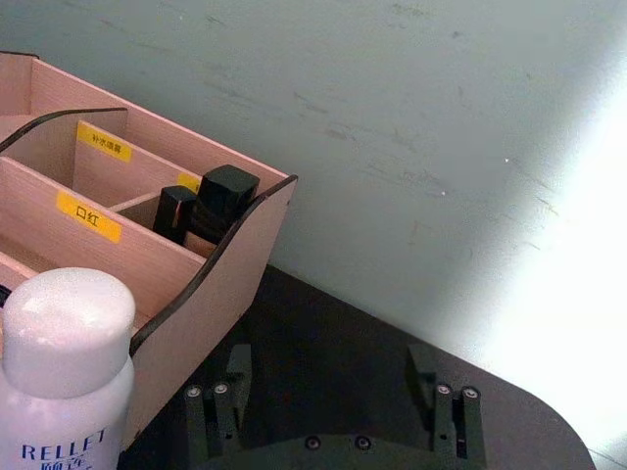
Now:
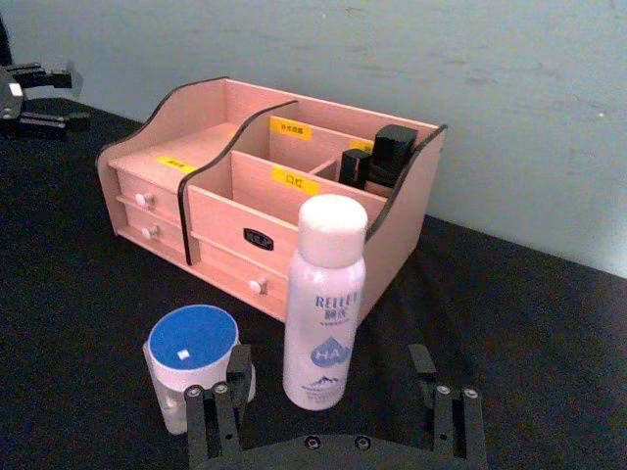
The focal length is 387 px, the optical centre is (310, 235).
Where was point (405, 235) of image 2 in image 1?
[233, 298]
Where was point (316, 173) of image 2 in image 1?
[125, 209]
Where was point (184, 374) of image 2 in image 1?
out of view
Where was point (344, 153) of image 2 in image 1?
[164, 190]
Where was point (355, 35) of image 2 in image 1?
[214, 51]
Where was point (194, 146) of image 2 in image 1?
out of view
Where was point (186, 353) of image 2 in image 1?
out of view
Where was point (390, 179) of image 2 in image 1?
[217, 233]
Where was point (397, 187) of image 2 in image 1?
[220, 247]
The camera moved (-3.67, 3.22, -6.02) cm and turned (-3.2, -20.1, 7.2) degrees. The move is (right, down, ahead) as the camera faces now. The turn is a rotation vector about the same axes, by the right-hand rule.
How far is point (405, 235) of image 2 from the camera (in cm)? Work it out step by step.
Same point in image 1: (233, 298)
Lens distortion: small
Without the rotation = (233, 298) rotated by (3.2, 20.1, -7.2) degrees = (377, 276)
Parallax in y = 276 − 235 = 41 px
Pixels from centre = 276 − 235 = 41 px
Depth = (focal length × move down − pixels from centre × move ahead) ÷ parallax = (387 × 3.22 − 41 × (-6.02)) ÷ 41 = (1246.14 − (-246.82)) ÷ 41 = 1492.96 ÷ 41 = 36.4 cm
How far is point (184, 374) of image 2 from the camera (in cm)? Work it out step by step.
Same point in image 1: out of view, so can't triangulate
Depth ≈ 21.9 cm
